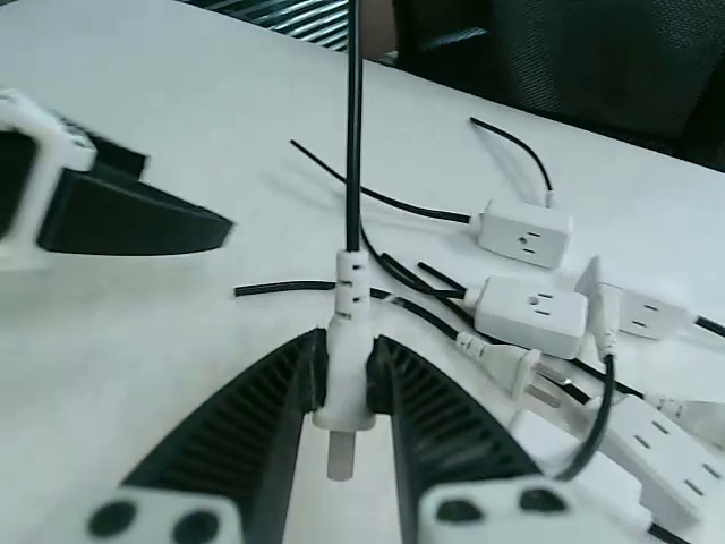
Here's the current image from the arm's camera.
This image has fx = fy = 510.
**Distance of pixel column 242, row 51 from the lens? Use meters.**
0.545 meters from the camera.

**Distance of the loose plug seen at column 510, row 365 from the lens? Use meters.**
0.234 meters from the camera.

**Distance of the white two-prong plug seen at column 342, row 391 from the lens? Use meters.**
0.128 meters from the camera.

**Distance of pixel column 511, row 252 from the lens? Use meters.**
0.309 meters from the camera.

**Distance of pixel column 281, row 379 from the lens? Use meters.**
0.112 meters from the camera.

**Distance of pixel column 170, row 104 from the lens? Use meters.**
0.453 meters from the camera.

